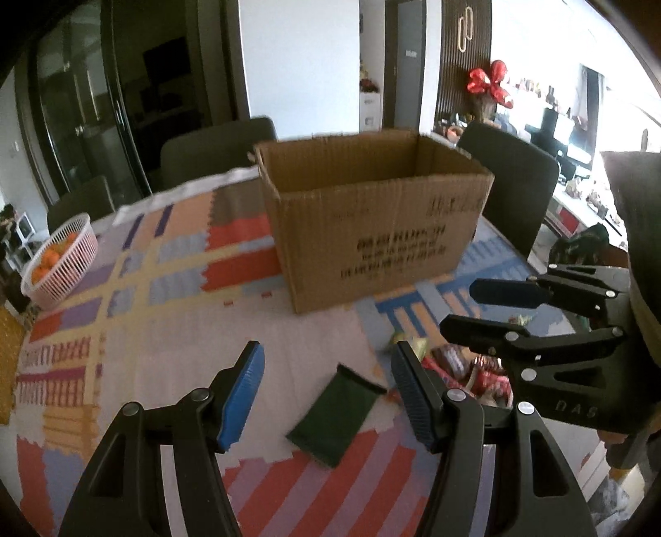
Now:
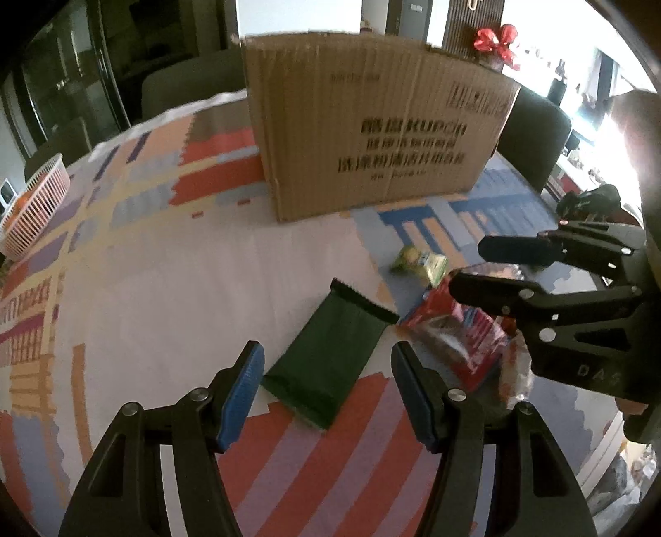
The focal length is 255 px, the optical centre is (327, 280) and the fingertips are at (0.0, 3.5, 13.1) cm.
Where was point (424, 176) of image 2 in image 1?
[412, 269]
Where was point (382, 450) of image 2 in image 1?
[376, 482]
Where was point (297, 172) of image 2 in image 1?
[309, 282]
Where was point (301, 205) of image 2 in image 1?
[313, 303]
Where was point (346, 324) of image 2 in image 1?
[348, 395]
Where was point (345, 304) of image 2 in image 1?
[347, 381]
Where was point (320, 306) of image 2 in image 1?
[329, 384]
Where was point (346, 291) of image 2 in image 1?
[348, 372]
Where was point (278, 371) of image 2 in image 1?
[299, 430]
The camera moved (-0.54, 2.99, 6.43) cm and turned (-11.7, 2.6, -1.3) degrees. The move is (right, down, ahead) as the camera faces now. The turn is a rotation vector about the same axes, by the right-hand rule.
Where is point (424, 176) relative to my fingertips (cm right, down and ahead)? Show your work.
Match in image 1: (412, 269)
Lens distortion: too large to triangulate
Estimated depth ~ 21.2 cm
Right of the camera ~ 9.1 cm
Down from the camera ~ -9.8 cm
From the fingertips = (right, down, depth) - fingertips = (9.1, -9.8, 21.2) - (0.0, 3.5, 13.1) = (9.1, -13.3, 8.1) cm
Between the fingers? no
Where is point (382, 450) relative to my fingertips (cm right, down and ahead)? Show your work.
Match in image 1: (376, 482)
Lens distortion: too large to triangulate
Estimated depth ~ 13.0 cm
Right of the camera ~ 3.4 cm
Down from the camera ~ 10.5 cm
From the fingertips = (right, down, depth) - fingertips = (3.4, 10.5, 13.0) - (0.0, 3.5, 13.1) = (3.4, 7.0, -0.1) cm
Between the fingers? no
